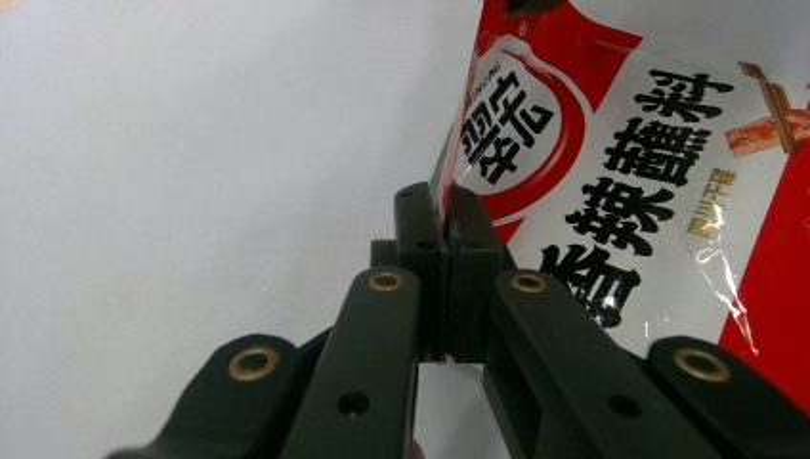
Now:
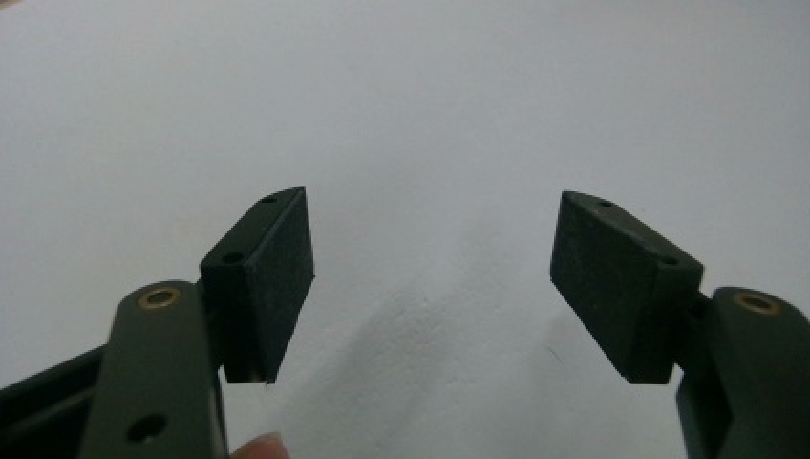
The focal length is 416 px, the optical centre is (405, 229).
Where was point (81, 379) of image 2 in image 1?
on the gripper
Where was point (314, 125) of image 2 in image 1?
[261, 162]
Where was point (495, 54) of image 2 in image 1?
[444, 45]
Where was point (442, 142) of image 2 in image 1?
[402, 156]
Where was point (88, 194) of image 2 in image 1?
[24, 287]
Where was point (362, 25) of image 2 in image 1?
[295, 38]
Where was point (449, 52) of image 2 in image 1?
[394, 51]
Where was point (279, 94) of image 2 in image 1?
[218, 133]
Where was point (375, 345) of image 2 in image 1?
hidden
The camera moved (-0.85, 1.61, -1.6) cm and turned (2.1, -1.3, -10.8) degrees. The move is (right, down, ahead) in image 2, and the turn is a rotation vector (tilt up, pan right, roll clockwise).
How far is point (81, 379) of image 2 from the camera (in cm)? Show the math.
Match in image 1: it moves with the camera, so can't triangulate
Depth by eye ≈ 6.4 cm
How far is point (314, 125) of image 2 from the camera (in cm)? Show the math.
Match in image 1: (261, 162)
Lens distortion: small
With the camera's turn undone = (261, 162) rotated by (-2.1, 1.3, 10.8) degrees = (286, 153)
Disparity in x = 286 − 314 = -28 px
Pixels from centre = 286 − 405 = -119 px
Depth = (focal length × move right − pixels from centre × move ahead) / disparity = (416 × (-0.85) − (-119) × (-1.6)) / (-28) = (-353.6 − 190.4) / (-28) = -544 / (-28) = 19.4 cm
